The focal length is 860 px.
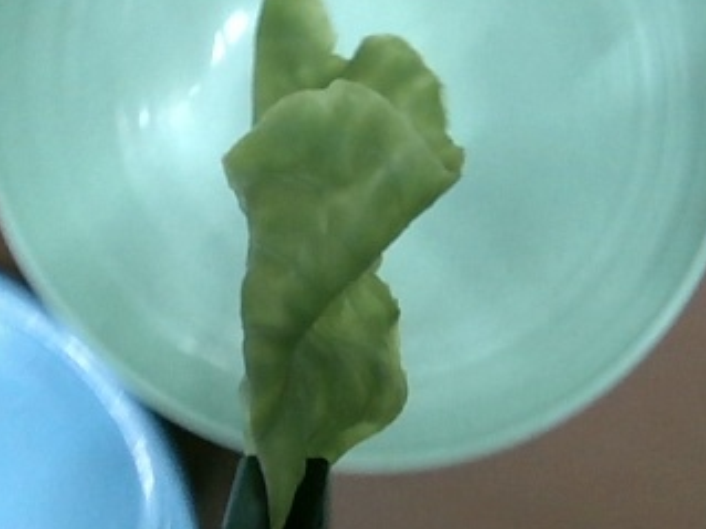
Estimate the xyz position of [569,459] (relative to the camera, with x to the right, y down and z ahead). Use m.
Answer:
(0.067, 0.060, 0.273)

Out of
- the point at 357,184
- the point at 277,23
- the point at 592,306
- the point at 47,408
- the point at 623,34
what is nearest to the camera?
the point at 357,184

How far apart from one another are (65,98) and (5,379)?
0.113 m

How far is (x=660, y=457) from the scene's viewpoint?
26.8 cm

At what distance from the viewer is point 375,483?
289 millimetres

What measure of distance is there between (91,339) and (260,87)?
4.69 inches

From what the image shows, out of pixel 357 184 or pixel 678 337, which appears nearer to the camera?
pixel 357 184

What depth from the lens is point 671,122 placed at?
212 millimetres

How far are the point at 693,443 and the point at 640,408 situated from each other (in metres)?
0.019

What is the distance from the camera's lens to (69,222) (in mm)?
244

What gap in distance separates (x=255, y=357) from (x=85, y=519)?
0.201 metres

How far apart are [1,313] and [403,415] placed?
0.138 metres

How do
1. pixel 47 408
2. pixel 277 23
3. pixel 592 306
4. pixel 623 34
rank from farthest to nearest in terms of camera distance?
pixel 47 408, pixel 592 306, pixel 623 34, pixel 277 23

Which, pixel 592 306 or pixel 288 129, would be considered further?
pixel 592 306

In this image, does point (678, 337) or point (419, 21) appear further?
point (678, 337)

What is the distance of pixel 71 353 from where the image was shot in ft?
0.902

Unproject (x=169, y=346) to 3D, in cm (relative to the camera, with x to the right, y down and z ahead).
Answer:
(-5.4, 2.4, 25.5)

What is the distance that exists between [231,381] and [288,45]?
0.128 m

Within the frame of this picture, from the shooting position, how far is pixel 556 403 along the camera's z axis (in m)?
0.232

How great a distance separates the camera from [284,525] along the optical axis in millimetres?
137

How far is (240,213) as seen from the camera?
0.252 metres

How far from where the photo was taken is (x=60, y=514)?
1.025 feet

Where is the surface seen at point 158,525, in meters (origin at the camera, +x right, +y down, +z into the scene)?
(-0.066, 0.088, 0.298)
